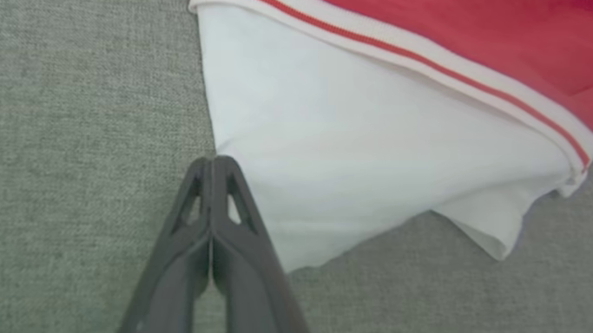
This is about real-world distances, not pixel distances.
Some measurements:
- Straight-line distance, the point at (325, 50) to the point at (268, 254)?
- About 104 mm
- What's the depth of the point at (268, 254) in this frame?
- About 76 mm
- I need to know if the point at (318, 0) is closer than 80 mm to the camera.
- No
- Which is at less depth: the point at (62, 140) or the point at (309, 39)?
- The point at (62, 140)
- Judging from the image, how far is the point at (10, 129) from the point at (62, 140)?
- About 15 mm
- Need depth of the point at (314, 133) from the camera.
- About 142 mm
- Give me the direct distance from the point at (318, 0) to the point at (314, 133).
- About 60 mm
